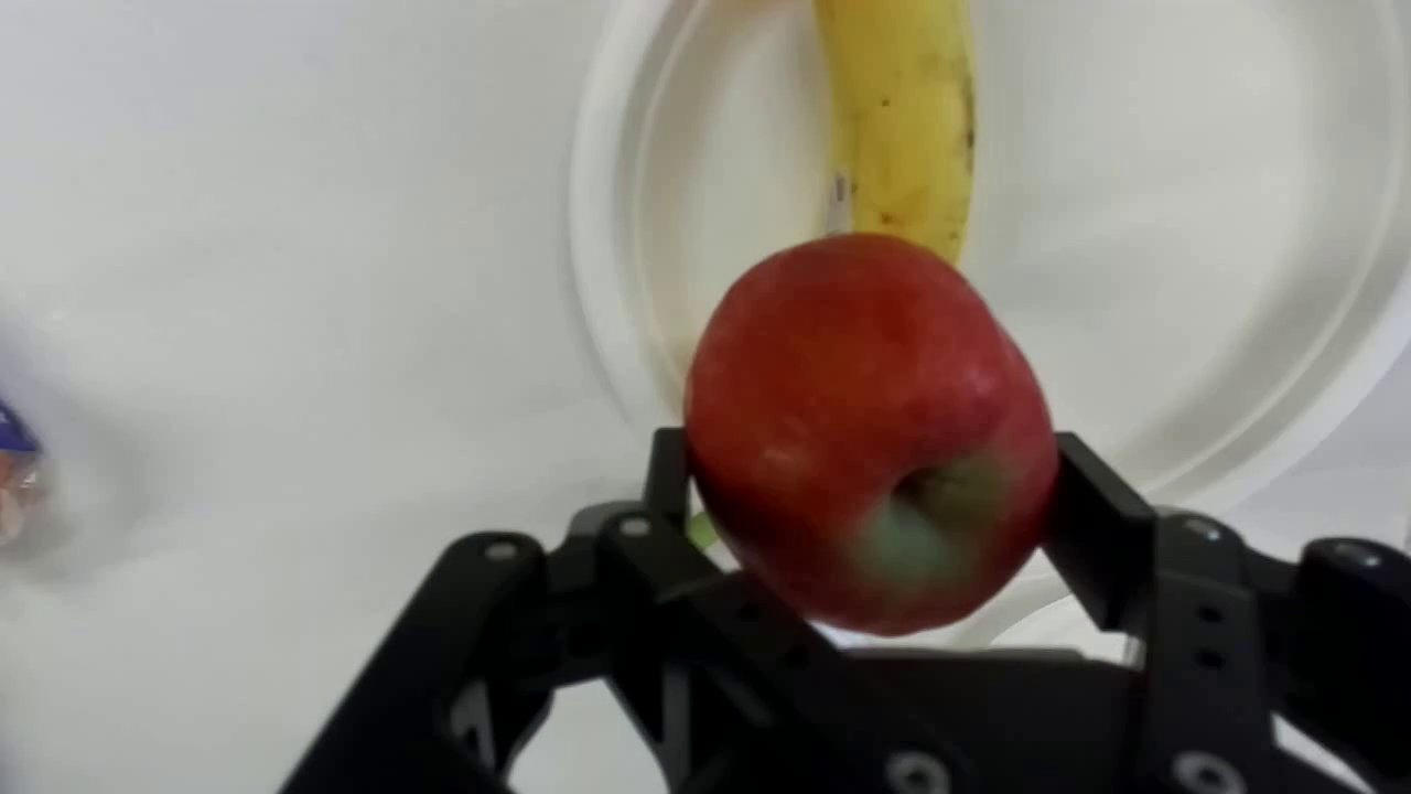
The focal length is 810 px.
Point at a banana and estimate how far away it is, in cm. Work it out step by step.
Location: (904, 122)
Edge pixels: (832, 135), (975, 126)
Apparent span = √((975 − 832)² + (135 − 126)²) = 143 px
Actual span ≈ 3.3 cm
Distance from the camera = focal length × actual span ÷ apparent span = 810 × 3.3 ÷ 143 = 18.7 cm
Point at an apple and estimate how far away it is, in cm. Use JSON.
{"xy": [854, 387], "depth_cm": 12.1}
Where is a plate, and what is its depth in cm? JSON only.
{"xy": [1169, 222], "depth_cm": 21.7}
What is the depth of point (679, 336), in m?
0.233
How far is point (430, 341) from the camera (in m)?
0.246
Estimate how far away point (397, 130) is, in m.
0.219
